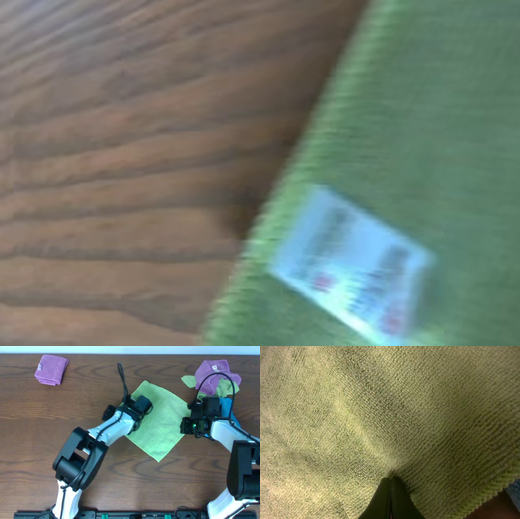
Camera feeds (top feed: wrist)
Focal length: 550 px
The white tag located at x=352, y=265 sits 12 centimeters from the camera.
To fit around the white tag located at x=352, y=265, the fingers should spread 3 centimeters.
